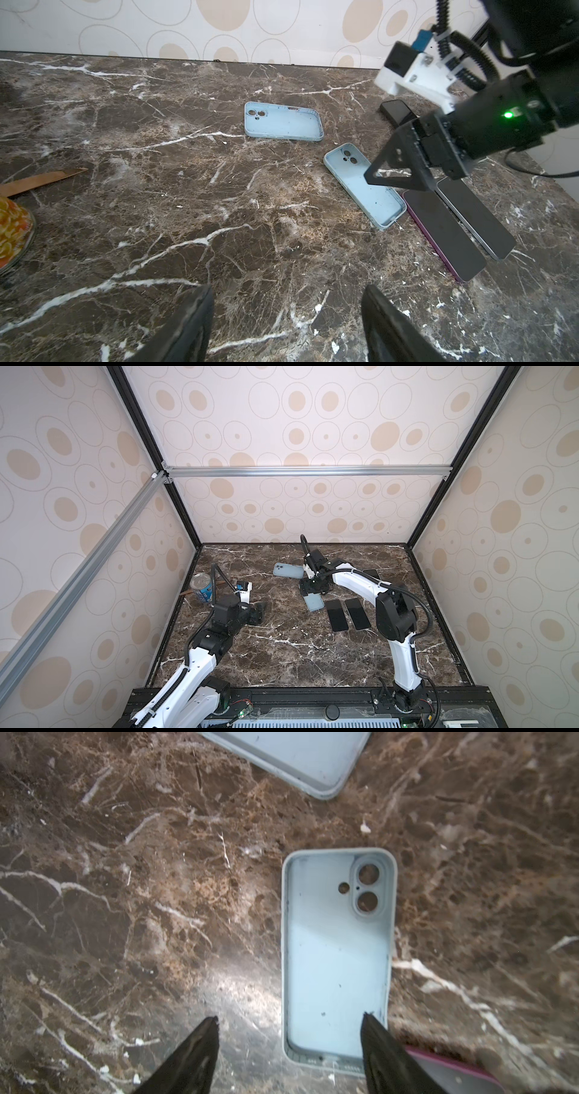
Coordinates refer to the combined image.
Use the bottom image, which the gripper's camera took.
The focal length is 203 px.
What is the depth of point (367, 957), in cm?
14.3
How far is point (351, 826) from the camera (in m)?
0.139
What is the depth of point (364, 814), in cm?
13.6
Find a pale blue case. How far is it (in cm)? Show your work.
Pixel: (336, 951)
Endpoints: (334, 1071), (340, 849)
Span in the image = √((340 − 334)² + (1071 − 849)²) = 222 px
Physical span ≈ 15.9 cm
Depth = focal length × physical span ÷ span in the image = 203 × 15.9 ÷ 222 = 14.5 cm
